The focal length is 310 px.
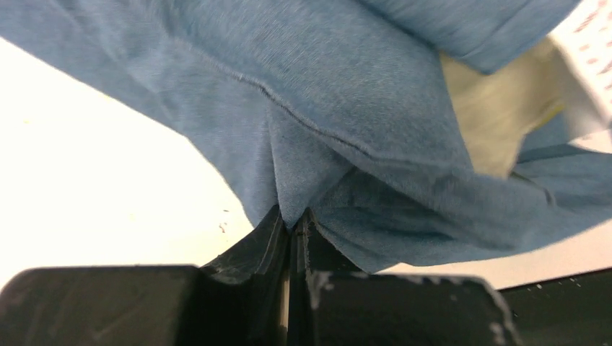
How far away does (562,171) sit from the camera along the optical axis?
0.20m

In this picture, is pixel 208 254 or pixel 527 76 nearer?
pixel 527 76

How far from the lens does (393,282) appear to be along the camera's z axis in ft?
0.11

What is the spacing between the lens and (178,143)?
0.834 ft

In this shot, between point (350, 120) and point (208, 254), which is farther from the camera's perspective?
point (208, 254)

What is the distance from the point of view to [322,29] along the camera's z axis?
139mm

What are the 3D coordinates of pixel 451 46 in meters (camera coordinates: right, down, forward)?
(0.067, -0.060, 0.141)

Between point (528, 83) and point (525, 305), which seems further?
point (525, 305)

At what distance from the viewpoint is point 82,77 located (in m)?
0.23

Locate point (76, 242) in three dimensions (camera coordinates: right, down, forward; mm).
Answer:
(-209, 60, 284)

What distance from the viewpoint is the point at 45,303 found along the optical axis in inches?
1.24

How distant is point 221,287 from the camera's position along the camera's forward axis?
0.136 feet

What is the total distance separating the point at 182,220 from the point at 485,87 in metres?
0.24

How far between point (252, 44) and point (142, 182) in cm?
17.6

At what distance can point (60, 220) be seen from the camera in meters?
0.28

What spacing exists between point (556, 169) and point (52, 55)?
35.6 cm
